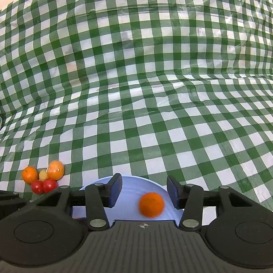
Q: Work out how far the spot at (x=72, y=14) is from the camera's viewpoint. A rough figure will do. Reply in plain English.
A: The camera depth at the spot at (x=72, y=14) is 13 inches.
Q: distance from the orange at (x=151, y=204) to the spot at (x=226, y=211)? A rough figure will do. Reply in plain English.
A: As the crow flies, the orange at (x=151, y=204) to the spot at (x=226, y=211) is 6 inches.
Q: How far from the camera would you say the spot at (x=110, y=153) is? A rough figure will do. Reply in plain English.
A: From the viewpoint of this photo, the spot at (x=110, y=153) is 12 inches away.
Q: Work out how far the orange at (x=151, y=204) is from the camera's viewpoint. A rough figure will do. Reply in plain English.
A: The orange at (x=151, y=204) sits 8 inches from the camera.
